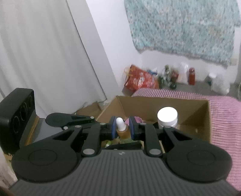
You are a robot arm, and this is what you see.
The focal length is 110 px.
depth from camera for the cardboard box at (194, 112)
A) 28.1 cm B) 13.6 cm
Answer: A
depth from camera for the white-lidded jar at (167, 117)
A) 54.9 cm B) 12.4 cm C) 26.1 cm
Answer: C
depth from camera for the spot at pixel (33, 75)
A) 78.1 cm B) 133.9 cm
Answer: A
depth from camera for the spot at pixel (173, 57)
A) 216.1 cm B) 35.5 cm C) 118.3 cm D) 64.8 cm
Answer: C
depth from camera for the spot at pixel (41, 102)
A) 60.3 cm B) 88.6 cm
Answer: B
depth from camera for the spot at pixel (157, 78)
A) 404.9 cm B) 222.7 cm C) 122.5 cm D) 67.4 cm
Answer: C
